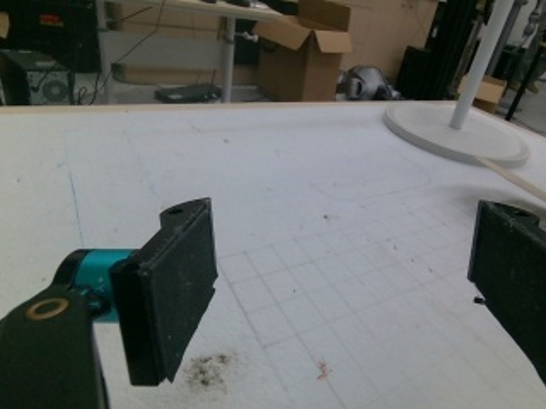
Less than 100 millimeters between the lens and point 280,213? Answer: No
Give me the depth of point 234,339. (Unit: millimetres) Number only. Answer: 195
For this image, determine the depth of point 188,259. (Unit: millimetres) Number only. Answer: 84
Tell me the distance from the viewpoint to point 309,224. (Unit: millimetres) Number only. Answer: 290
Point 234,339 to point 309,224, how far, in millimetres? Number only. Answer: 120
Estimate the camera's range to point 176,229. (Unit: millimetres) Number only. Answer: 83
